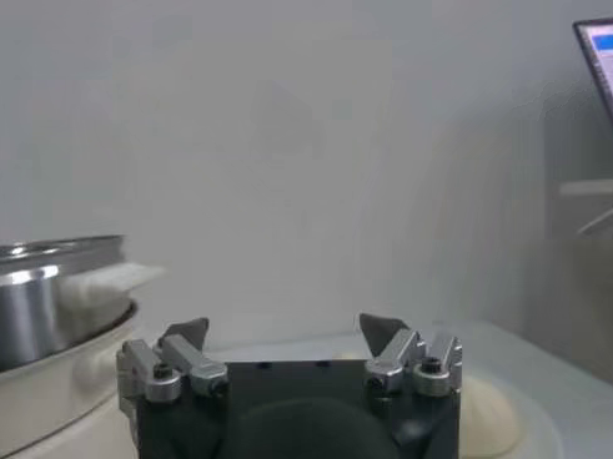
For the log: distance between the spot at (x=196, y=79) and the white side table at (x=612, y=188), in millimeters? 608 mm
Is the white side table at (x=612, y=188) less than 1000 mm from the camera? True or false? True
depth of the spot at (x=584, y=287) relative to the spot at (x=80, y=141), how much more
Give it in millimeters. 152 mm
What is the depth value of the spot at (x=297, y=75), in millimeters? 619 mm
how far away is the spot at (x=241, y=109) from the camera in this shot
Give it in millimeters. 613 mm
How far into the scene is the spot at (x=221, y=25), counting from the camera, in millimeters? 586 mm
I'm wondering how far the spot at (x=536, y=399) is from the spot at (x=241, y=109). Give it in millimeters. 523 mm
